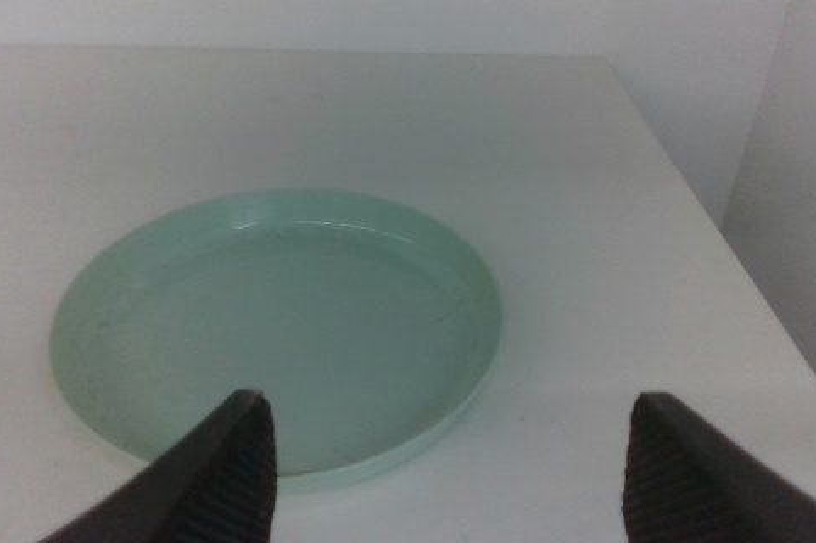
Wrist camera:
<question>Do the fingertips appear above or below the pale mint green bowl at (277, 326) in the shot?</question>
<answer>below</answer>
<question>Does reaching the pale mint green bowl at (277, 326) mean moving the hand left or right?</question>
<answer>left</answer>
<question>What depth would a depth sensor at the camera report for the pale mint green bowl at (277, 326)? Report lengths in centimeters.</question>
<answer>34.1 centimeters</answer>
